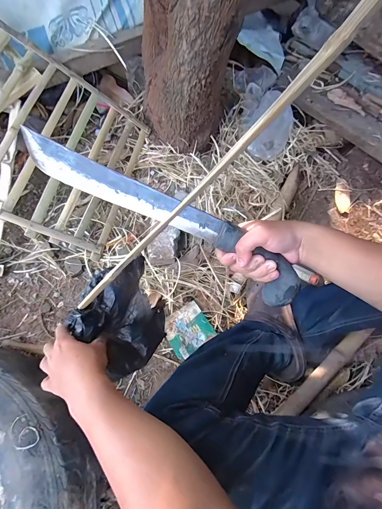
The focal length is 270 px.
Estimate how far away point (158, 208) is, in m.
0.33
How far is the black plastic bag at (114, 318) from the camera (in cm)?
47.4
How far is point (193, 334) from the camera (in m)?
0.69
